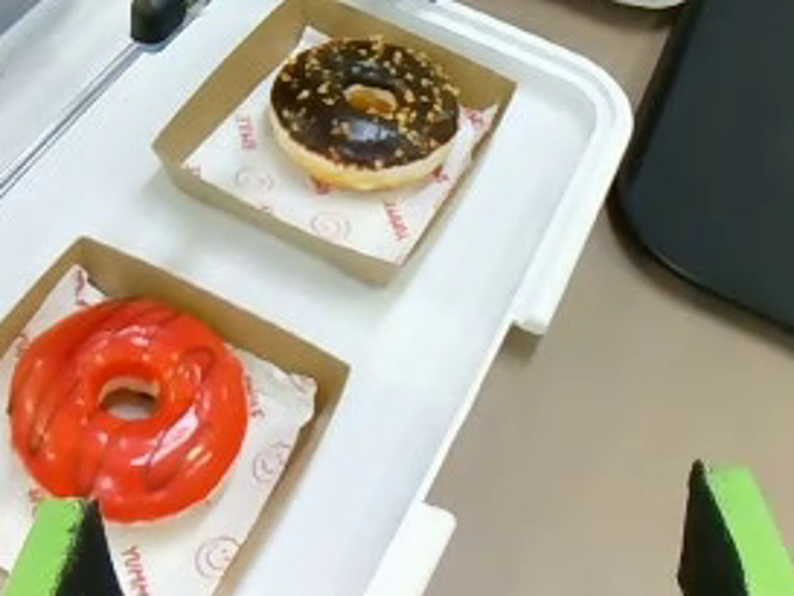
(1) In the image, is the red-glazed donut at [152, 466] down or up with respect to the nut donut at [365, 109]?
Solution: down
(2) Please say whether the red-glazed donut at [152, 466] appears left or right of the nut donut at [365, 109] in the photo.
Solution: left
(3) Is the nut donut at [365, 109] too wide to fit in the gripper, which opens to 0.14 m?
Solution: no
